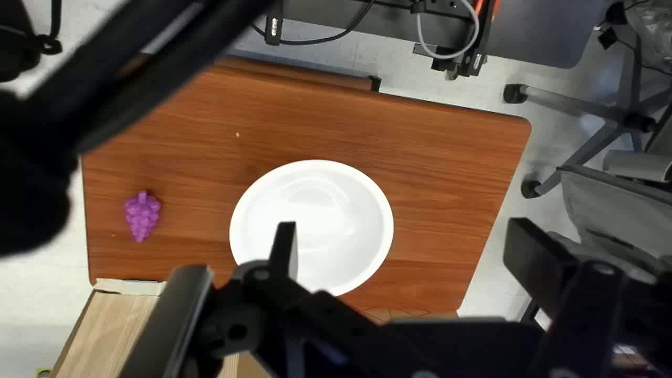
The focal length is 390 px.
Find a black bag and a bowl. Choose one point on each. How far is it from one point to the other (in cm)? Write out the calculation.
Black bag: at (24, 46), depth ≈ 97.0 cm
Bowl: at (316, 193), depth ≈ 53.1 cm
Gap in the image plane ≈ 84.3 cm
Depth gap = 97.0 - 53.1 = 43.9 cm
Distance = sqrt(gap in the image plane^2 + depth gap^2) = sqrt(84.3^2 + 43.9^2) = 95.0 cm
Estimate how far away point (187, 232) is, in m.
0.539
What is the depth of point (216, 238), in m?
0.548
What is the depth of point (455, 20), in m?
0.460
